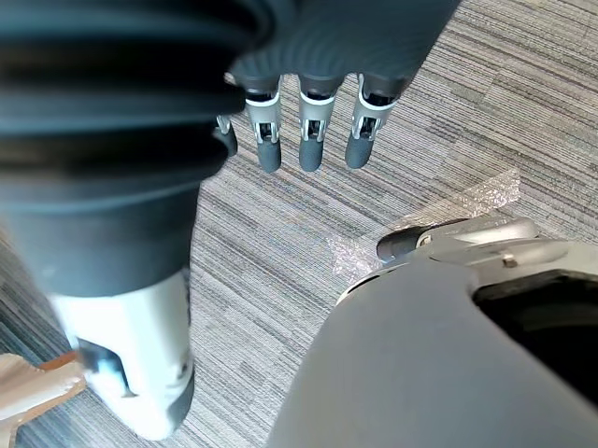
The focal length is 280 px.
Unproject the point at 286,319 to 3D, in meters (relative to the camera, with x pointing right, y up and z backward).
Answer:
(-0.011, -0.183, -0.610)

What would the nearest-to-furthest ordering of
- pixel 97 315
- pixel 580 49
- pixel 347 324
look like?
pixel 97 315, pixel 347 324, pixel 580 49

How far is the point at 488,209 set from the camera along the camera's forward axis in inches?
20.34

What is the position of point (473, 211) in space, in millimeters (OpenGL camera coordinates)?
(337, 44, -523)

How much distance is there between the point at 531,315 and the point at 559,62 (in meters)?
0.643

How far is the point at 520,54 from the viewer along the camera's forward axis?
1.668ft

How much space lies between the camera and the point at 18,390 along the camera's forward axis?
556mm

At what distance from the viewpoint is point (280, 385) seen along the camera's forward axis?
1.986 ft

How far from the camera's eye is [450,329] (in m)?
0.101

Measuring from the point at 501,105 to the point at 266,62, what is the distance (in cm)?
62.3

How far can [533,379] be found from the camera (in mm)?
74

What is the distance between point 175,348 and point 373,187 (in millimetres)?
542

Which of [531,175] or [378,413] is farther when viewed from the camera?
[531,175]

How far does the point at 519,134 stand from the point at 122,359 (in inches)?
26.20

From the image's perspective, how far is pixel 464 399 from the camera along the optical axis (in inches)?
3.00

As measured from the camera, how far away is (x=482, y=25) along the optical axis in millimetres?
524

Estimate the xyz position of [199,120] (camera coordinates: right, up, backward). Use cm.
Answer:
(-1.9, 2.4, -5.8)

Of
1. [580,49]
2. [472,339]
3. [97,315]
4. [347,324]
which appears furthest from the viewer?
[580,49]

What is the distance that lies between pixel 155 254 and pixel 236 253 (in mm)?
589

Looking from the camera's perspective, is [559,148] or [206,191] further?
[206,191]

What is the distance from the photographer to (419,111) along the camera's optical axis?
550 millimetres

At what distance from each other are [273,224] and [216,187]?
0.552 ft
